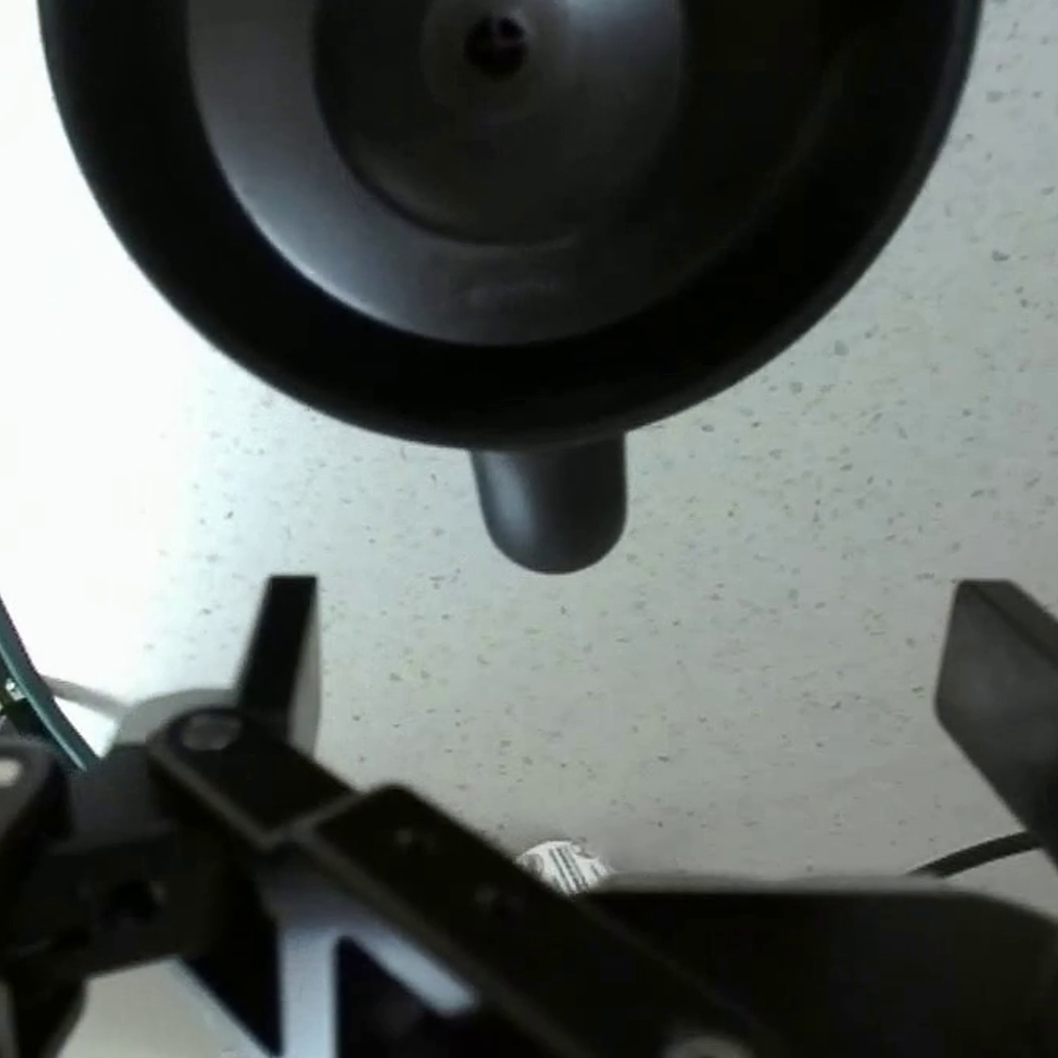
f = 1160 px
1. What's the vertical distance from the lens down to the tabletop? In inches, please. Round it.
The camera is at 14 in.
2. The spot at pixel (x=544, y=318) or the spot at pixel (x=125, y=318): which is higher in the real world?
It's the spot at pixel (x=544, y=318).
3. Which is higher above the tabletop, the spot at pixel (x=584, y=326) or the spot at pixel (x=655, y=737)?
The spot at pixel (x=584, y=326) is higher.
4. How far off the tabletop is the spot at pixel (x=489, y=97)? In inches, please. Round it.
It's 7 in up.
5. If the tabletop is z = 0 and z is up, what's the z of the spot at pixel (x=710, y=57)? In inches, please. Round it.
It's 7 in up.
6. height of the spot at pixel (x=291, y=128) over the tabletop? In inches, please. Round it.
It's 7 in up.
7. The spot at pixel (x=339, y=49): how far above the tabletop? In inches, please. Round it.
It's 7 in up.
